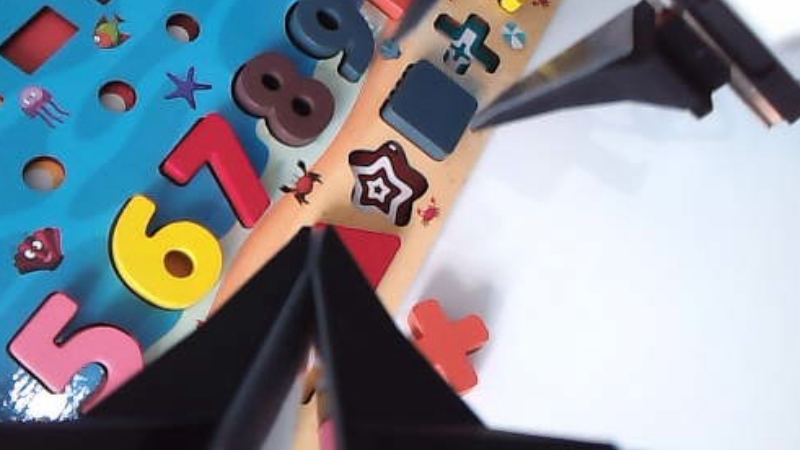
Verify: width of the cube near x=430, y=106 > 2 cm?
yes

